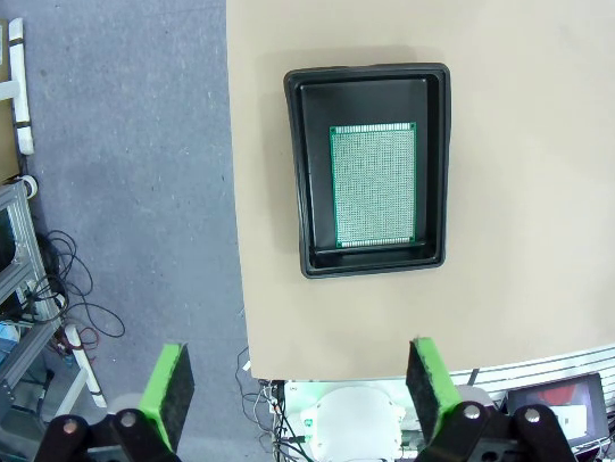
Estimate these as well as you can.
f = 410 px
- Under 630 mm from the camera, pixel (271, 295)? Answer in JSON.
- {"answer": true}
- How much more distant from the viewpoint is pixel (123, 69) than pixel (538, 444)? Report lengths in mm. Answer in JSON.
- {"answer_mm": 1042}
- What's the camera depth reading for pixel (184, 167)? Report lengths in mm. Answer in JSON.
- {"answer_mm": 1254}
- closer to camera: pixel (381, 162) or pixel (413, 299)? Answer in JSON.
- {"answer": "pixel (381, 162)"}
